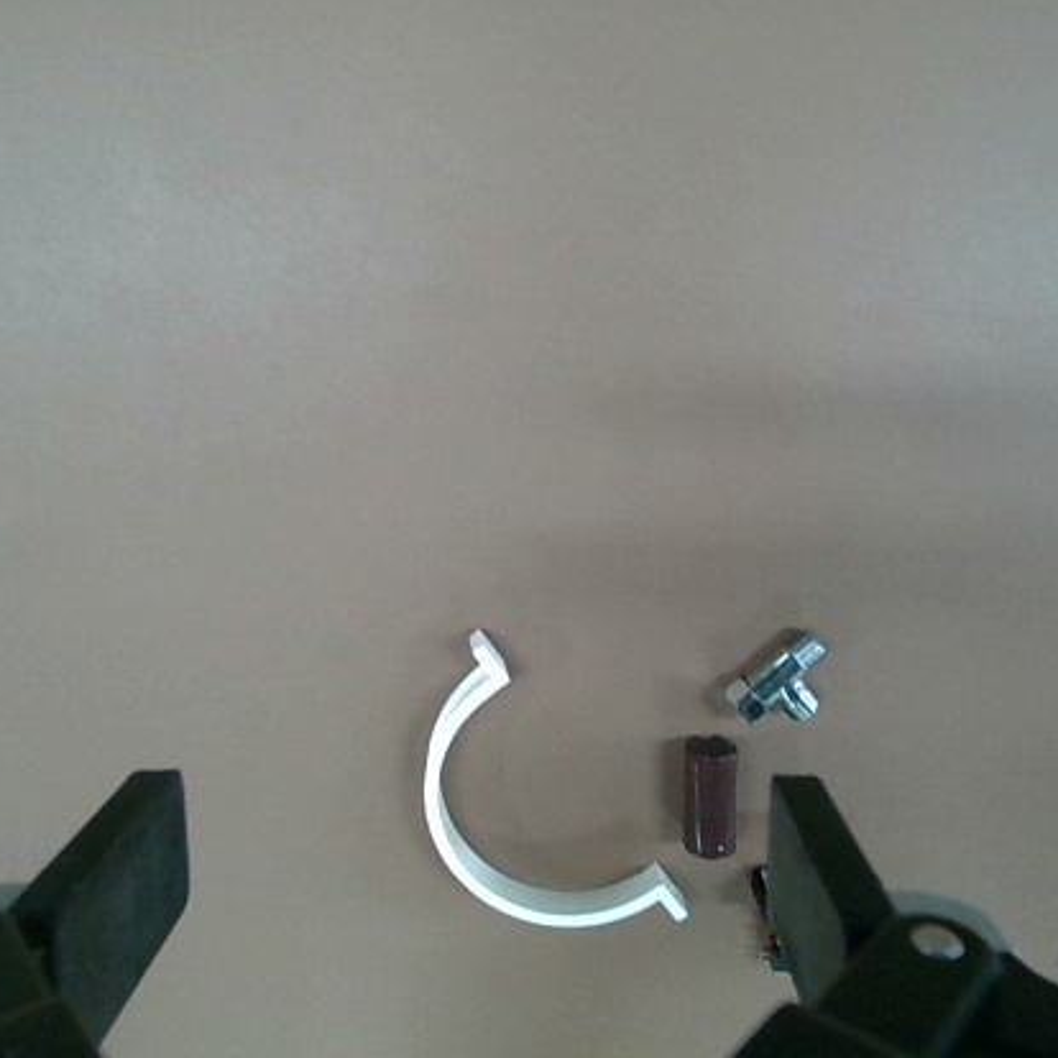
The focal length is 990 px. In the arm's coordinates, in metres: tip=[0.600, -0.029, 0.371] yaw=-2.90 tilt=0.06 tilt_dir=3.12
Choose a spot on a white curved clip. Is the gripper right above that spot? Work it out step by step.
White curved clip: at (540, 905)
Going straight down, the gripper lands at: (484, 500)
Offset right in the picture ≈ 0.026 m
Offset up in the picture ≈ -0.231 m
Picture right, in the arm's axes = (cos(yaw), sin(yaw)) = (cos(-2.90), sin(-2.90)) = (-0.971, -0.239)
Picture up, in the arm's axes = (-sin(yaw), cos(yaw)) = (0.239, -0.971)
Move = offset right × picture right + offset up × picture up = 0.026 × (-0.971, -0.239) + (-0.231) × (0.239, -0.971) = (-0.080, 0.218) m
Target = tip + move = (0.600, -0.029) + (-0.080, 0.218) = (0.520, 0.189) m
Distance to move = √((-0.080)² + 0.218²) = 0.232 m
Lined up (within 0.02 m)? 0.232 ≥ 0.02, so no
